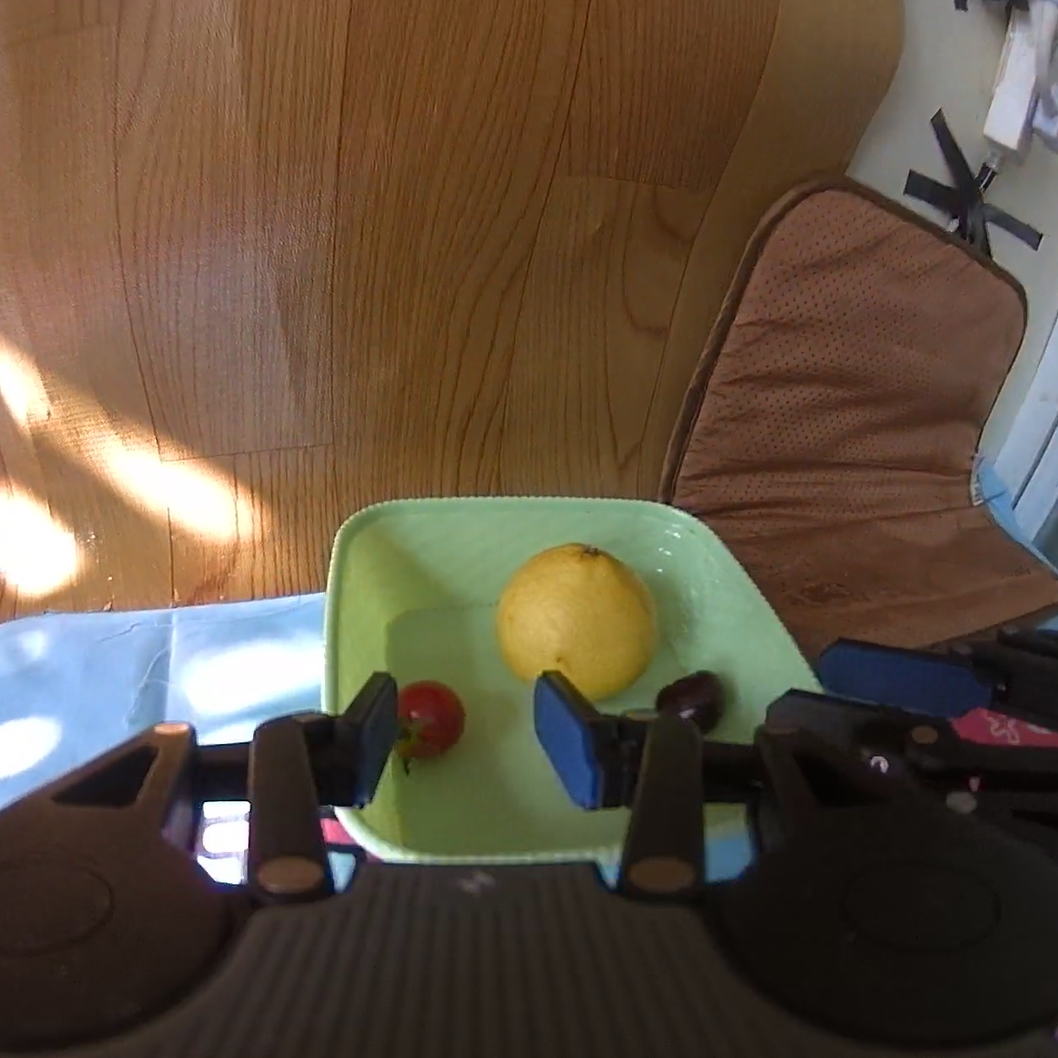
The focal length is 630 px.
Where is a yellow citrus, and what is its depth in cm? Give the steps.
Position in the image: (577, 620)
Edges: (499, 596), (658, 643)
Size in pixels = √((658 − 499)² + (643 − 596)²) = 166 px
True size ≈ 6.4 cm
Distance from the camera = focal length × true size ÷ size in pixels = 630 × 6.4 ÷ 166 = 24.3 cm
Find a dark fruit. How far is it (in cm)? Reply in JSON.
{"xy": [693, 697], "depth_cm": 23.0}
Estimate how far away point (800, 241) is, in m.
0.271
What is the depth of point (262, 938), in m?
0.047
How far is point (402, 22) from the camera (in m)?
0.169
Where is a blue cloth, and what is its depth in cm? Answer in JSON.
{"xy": [39, 679], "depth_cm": 22.2}
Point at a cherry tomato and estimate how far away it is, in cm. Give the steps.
Position in the image: (431, 717)
Edges: (430, 758), (432, 681)
Size in pixels = √((432 − 430)² + (758 − 681)²) = 77 px
True size ≈ 2.8 cm
Distance from the camera = focal length × true size ÷ size in pixels = 630 × 2.8 ÷ 77 = 22.9 cm
